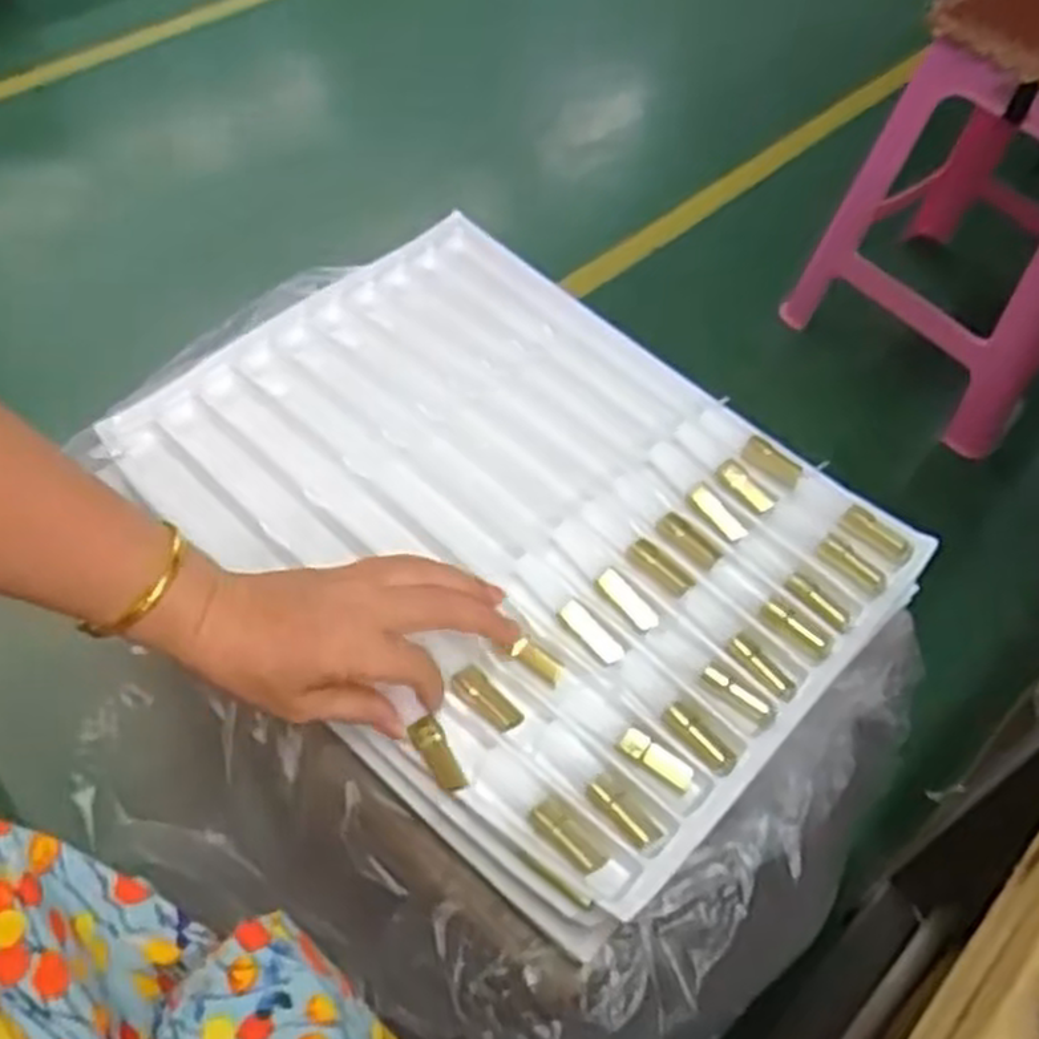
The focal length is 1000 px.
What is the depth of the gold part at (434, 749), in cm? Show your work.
Edges: (417, 719), (460, 791)
True size ≈ 4.1 cm
Apparent size = √((460 - 417)² + (791 - 719)²) = 84 px
Depth = focal length × true size / apparent size = 1000 × 4.1 / 84 = 48.8 cm
